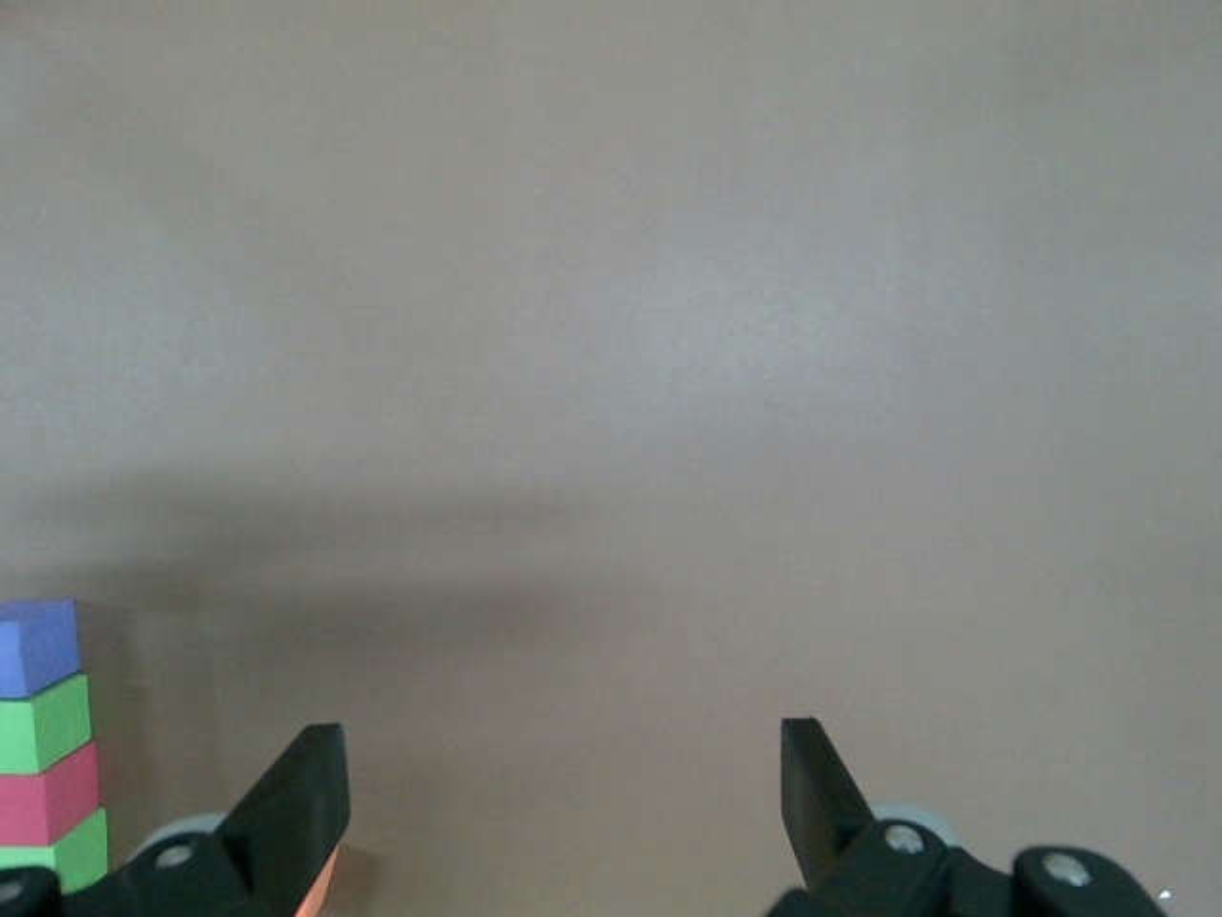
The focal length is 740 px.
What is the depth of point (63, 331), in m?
0.619
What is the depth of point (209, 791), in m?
0.656
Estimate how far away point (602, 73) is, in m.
0.593
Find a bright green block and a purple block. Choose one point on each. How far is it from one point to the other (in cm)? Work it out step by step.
Bright green block: pixel (44, 726), depth ≈ 58.8 cm
Purple block: pixel (41, 654), depth ≈ 59.4 cm
Offset in the image plane ≈ 5.7 cm
Depth offset = 59.4 - 58.8 = 0.6 cm
Straight-line distance = √(offset in the image plane² + depth offset²) = √(5.7² + 0.6²) = 5.7 cm
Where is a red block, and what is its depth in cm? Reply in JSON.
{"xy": [44, 803], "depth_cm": 58.4}
